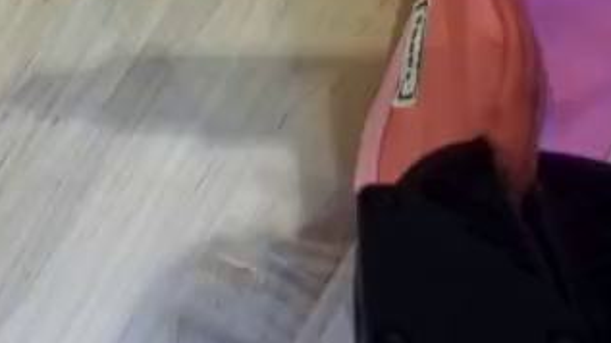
depth excess of point column 330, row 12 over point column 513, row 72 = 8 centimetres.
depth at point column 189, row 14 = 26 centimetres.
point column 469, row 2 camera depth = 20 centimetres.
direct distance point column 189, row 14–point column 305, row 180 = 8 centimetres.
